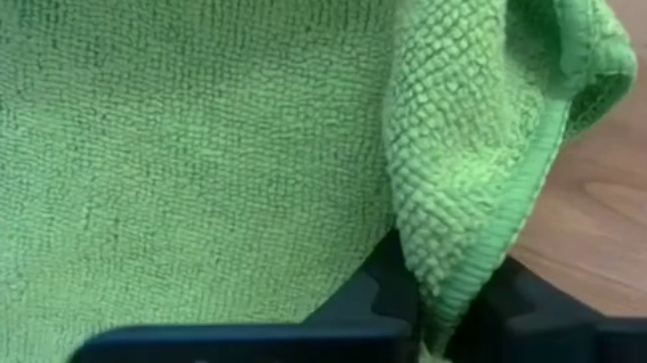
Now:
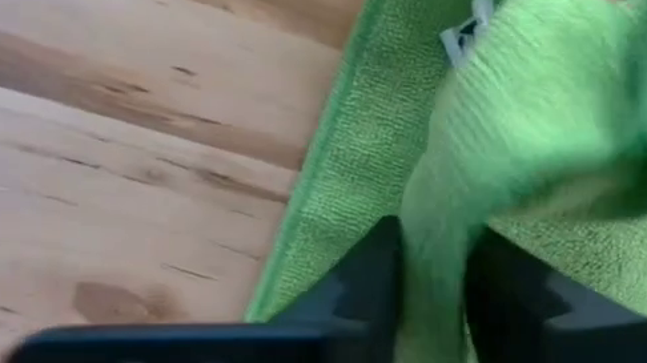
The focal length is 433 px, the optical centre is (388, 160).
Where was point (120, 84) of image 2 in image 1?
out of view
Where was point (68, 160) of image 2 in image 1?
out of view
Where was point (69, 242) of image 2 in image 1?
out of view
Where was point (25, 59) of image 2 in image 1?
out of view
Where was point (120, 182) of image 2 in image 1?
out of view
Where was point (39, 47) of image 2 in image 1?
out of view
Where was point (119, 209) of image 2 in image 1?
out of view
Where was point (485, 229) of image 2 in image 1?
on the gripper
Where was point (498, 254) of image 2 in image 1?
on the gripper
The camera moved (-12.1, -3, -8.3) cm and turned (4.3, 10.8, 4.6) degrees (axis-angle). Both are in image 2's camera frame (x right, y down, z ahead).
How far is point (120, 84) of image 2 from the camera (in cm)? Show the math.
Match in image 1: out of view, so can't triangulate
Estimated depth ~ 13.8 cm
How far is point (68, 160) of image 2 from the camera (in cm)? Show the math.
Match in image 1: out of view, so can't triangulate
Estimated depth ~ 14.0 cm
